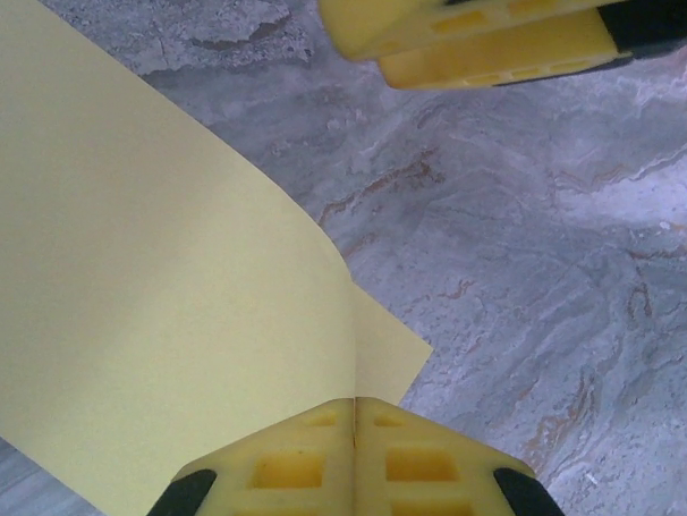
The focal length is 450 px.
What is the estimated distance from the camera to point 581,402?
177 millimetres

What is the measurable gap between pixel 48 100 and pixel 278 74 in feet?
0.25

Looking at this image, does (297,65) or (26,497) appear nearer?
(26,497)

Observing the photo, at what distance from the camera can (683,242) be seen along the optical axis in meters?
0.21

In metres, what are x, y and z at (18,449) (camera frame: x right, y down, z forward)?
(-0.092, 0.054, 0.125)

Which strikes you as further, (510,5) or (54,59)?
(54,59)

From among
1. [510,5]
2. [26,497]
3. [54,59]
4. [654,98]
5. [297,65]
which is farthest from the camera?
[654,98]

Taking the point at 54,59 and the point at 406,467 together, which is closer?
the point at 406,467

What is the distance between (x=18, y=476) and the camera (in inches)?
4.90

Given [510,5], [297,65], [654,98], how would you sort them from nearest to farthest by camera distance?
[510,5] < [297,65] < [654,98]

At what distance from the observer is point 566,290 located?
0.18 meters

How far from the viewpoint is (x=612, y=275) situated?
19.3cm

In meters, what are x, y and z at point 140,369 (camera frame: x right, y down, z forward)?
(-0.061, 0.033, 0.134)

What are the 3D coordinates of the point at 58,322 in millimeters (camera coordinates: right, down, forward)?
(-84, 19, 131)

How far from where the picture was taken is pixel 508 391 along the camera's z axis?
6.68 inches

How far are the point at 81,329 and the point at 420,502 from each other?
0.380ft

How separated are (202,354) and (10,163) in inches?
3.26

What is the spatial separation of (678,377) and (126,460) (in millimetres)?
220

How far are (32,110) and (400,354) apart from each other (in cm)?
14.6

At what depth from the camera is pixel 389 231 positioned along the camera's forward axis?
16.8 cm

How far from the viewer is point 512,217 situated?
18.4 centimetres

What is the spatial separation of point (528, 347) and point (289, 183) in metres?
0.11

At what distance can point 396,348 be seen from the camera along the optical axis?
160 millimetres
